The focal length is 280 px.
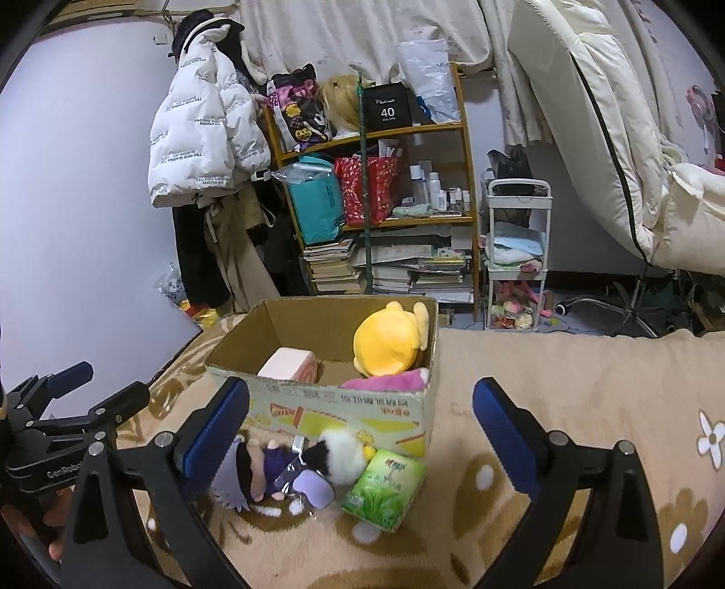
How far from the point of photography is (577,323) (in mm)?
886

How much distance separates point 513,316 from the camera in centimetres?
92.1

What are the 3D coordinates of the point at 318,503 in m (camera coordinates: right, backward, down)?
(-0.042, -0.220, 0.199)

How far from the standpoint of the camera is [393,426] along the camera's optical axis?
23.4 cm

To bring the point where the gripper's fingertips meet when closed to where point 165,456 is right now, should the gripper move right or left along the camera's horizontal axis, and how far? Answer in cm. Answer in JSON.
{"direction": "left", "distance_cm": 5.6}

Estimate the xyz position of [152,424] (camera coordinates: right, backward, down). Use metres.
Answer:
(-0.364, -0.351, 0.216)

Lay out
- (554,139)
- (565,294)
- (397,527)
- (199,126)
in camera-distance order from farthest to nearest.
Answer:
1. (565,294)
2. (554,139)
3. (199,126)
4. (397,527)

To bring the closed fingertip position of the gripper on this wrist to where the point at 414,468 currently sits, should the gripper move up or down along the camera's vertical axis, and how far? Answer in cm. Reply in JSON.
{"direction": "down", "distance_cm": 12.0}

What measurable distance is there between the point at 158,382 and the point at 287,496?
43.1cm

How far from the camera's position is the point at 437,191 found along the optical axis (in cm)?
95.4

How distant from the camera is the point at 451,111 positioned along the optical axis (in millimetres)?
709

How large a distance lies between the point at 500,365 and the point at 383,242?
2.654 feet

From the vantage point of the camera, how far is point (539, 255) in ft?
2.398

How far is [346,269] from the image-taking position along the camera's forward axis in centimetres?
109.6

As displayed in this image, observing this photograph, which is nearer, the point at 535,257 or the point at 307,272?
the point at 535,257

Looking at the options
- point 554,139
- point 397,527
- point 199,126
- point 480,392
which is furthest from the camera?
point 554,139

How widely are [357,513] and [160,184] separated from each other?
0.904 metres

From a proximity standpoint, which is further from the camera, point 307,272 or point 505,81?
point 307,272

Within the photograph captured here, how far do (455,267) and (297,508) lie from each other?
945mm

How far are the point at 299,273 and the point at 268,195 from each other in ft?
1.255

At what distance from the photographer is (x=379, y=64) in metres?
0.755

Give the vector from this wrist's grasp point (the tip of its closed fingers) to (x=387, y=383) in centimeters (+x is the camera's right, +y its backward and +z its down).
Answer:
(2.5, -14.0, 4.5)

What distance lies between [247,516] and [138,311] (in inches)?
44.90

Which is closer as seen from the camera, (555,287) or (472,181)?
(472,181)

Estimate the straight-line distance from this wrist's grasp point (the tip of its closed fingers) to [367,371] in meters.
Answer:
0.208

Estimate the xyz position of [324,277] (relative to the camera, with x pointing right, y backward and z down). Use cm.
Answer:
(-15.2, -114.3, -9.8)

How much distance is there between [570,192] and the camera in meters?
0.885
